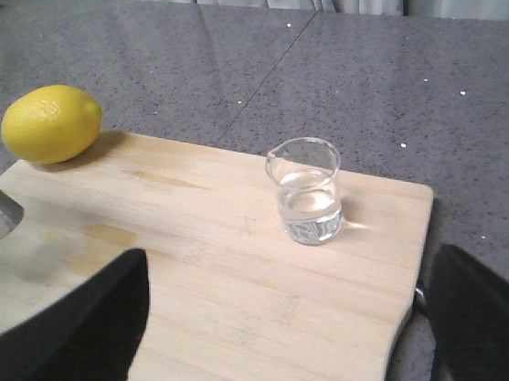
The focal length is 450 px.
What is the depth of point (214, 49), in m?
0.584
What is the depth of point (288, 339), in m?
0.263
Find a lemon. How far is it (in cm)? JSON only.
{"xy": [51, 124], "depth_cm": 37.4}
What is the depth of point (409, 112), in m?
0.438
